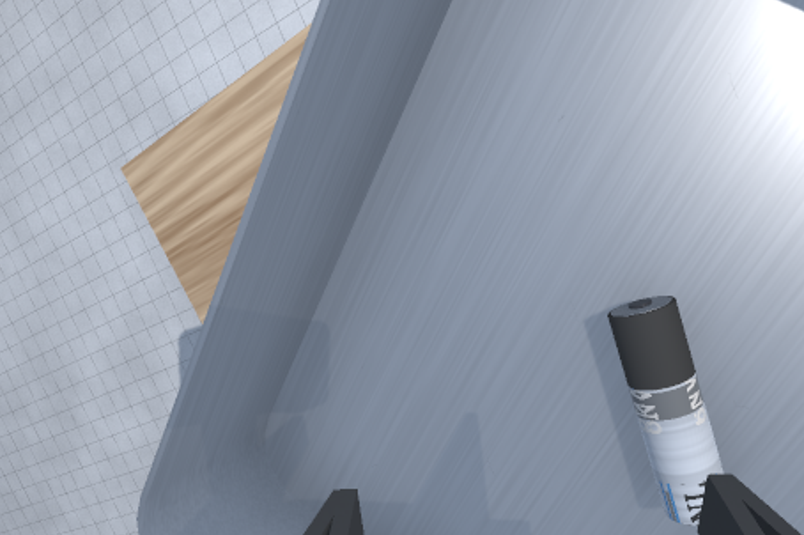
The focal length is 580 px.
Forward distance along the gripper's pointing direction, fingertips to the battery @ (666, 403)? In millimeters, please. 76 mm
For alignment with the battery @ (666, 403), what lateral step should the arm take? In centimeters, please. Right by 5.3 cm
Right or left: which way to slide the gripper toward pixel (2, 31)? Left
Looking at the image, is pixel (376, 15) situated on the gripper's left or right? Left
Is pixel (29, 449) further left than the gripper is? Yes
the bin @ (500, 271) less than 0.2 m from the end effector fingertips Yes
